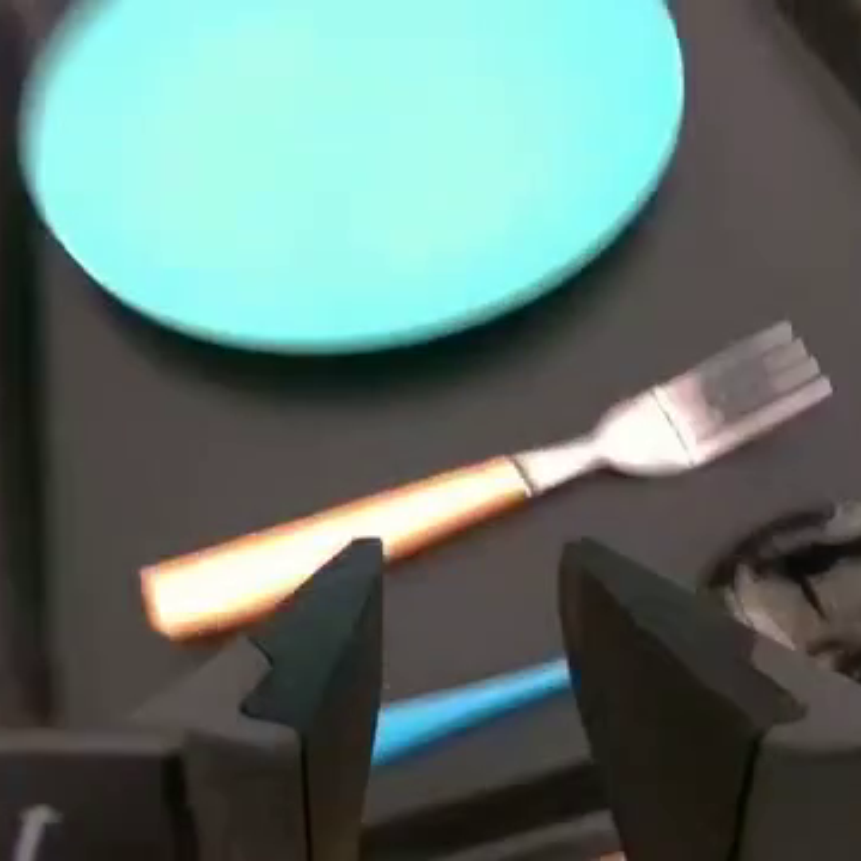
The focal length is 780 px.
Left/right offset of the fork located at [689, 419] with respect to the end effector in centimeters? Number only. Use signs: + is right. +7.8
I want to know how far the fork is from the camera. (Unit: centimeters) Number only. 23.1
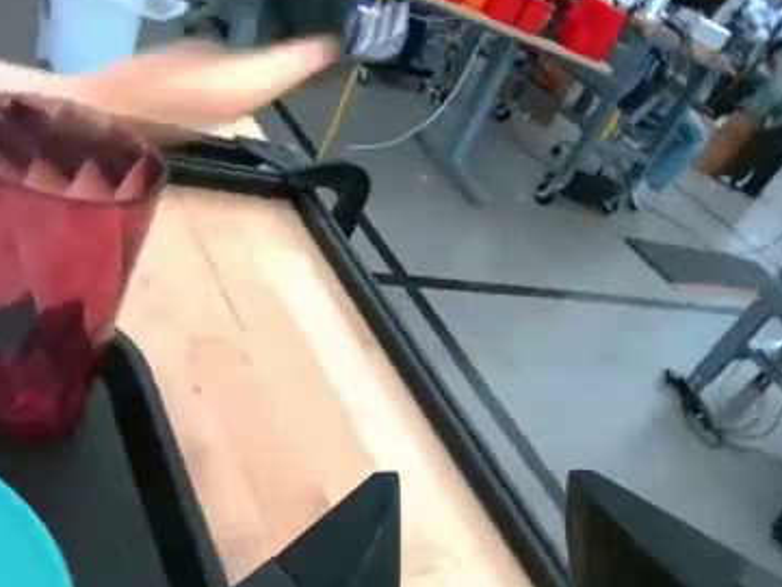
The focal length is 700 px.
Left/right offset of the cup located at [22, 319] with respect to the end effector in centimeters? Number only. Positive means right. -18.7
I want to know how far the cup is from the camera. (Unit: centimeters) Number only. 31.5
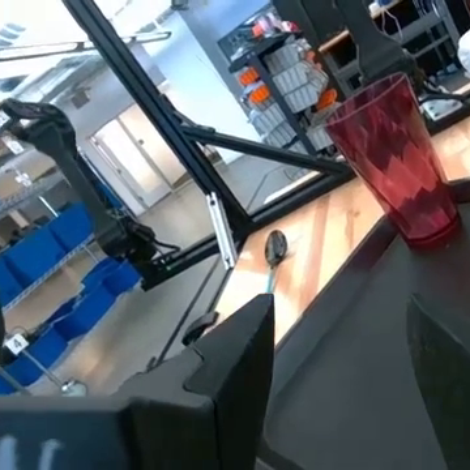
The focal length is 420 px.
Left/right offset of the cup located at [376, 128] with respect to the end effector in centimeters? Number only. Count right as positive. +6.1
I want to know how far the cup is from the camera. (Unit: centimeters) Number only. 38.3
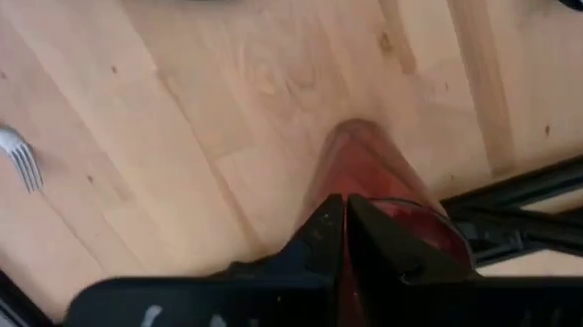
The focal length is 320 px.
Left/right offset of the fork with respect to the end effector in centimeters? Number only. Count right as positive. -30.1
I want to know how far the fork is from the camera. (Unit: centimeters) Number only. 30.1
